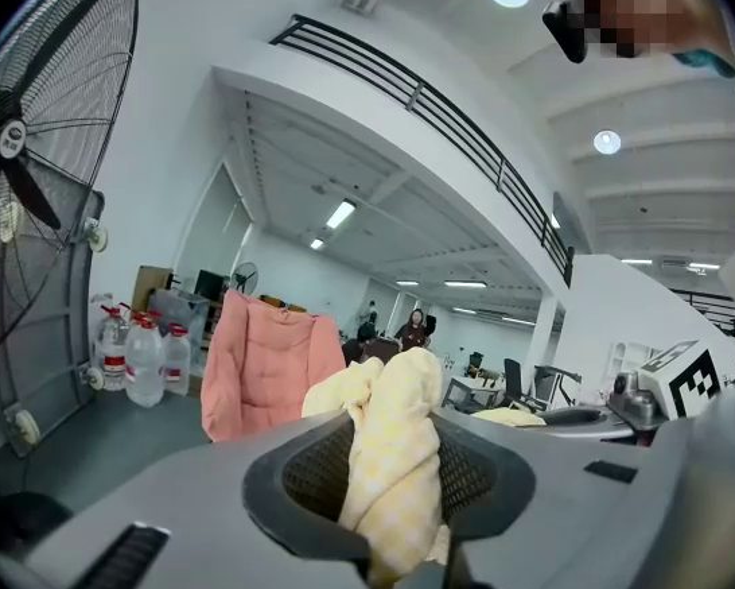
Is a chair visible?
yes
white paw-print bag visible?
no
